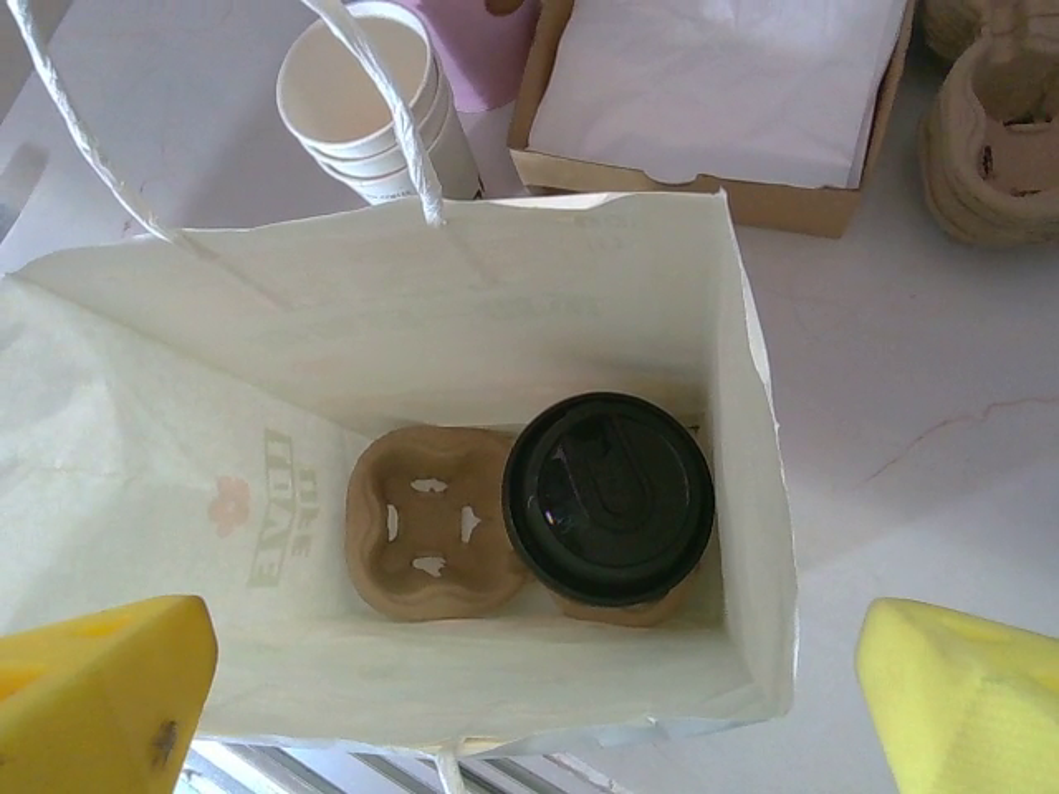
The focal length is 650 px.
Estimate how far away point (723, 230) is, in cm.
15.2
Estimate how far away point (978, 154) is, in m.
0.326
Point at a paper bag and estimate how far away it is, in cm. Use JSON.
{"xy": [201, 387], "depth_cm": 26.5}
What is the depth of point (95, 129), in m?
0.574
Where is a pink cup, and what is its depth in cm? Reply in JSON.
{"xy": [483, 45], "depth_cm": 42.2}
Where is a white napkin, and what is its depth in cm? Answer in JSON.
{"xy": [674, 90], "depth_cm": 41.6}
